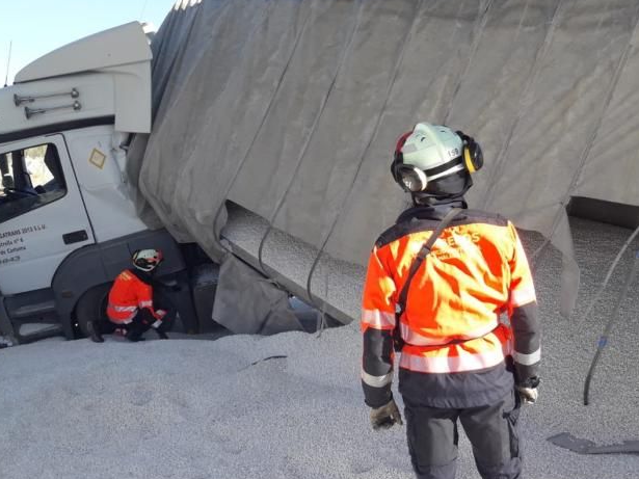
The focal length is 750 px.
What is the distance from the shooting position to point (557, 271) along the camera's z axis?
529 centimetres

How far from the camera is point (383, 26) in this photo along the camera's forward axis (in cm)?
604

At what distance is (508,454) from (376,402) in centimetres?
50

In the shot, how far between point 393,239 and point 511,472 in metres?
0.92

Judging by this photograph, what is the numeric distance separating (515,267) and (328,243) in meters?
3.44

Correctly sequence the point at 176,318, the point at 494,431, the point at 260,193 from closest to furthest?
the point at 494,431 → the point at 260,193 → the point at 176,318

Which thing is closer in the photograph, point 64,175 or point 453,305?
point 453,305

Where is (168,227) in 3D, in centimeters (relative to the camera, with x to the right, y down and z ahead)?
(-155, -12, 781)

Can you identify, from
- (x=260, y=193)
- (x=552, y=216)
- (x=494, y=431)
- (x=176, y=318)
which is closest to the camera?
(x=494, y=431)

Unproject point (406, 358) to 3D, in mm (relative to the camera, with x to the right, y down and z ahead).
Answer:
(311, 425, 2632)

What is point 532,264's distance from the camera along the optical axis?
470cm

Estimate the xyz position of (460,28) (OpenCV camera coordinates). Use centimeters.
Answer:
(103, -152, 551)

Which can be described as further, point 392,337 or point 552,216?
point 552,216

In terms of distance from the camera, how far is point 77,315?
313 inches

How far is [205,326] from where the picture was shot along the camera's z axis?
801 centimetres

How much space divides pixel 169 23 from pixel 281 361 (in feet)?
14.8

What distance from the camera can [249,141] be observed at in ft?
22.6

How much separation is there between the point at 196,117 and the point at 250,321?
2101 millimetres

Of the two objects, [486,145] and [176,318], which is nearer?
[486,145]

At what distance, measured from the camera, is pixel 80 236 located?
25.9 feet

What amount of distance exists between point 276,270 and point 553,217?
2645mm

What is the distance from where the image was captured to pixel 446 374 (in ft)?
8.32

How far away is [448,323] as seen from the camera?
8.33 feet
